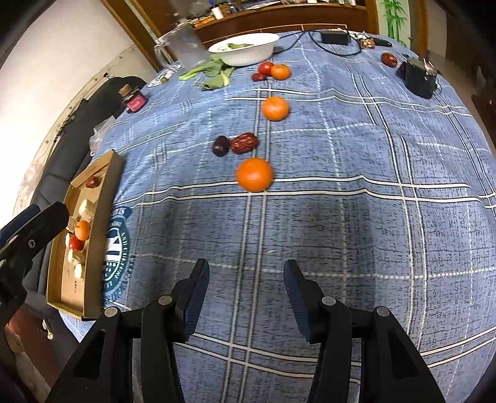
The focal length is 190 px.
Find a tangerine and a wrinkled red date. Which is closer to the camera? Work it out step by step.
Tangerine: pixel (255, 172), depth ≈ 16.7 cm
Wrinkled red date: pixel (247, 142), depth ≈ 19.9 cm
Depths: 16.7 < 19.9
Closer: tangerine
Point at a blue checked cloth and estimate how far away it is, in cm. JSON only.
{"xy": [381, 196], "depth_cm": 13.9}
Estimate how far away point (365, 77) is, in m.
0.202
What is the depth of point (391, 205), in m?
0.133
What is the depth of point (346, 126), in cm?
17.2
